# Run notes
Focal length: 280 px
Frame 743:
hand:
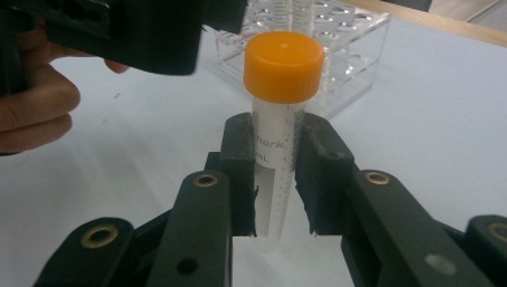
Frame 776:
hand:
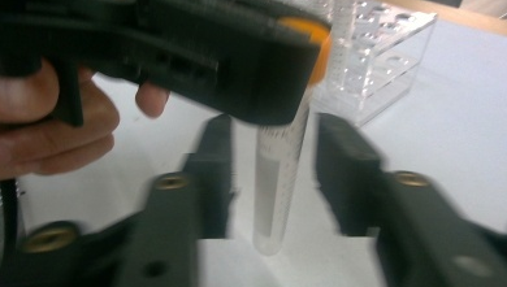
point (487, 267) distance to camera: 4.6 cm
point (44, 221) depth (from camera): 19.9 cm
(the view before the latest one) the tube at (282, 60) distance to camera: 6.2 cm
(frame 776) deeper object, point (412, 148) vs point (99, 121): point (412, 148)
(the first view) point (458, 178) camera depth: 20.1 cm
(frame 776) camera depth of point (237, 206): 19.7 cm
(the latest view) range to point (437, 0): 145.3 cm
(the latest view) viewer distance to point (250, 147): 23.5 cm
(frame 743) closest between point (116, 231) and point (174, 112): point (116, 231)
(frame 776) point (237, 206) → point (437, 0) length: 177.6 cm
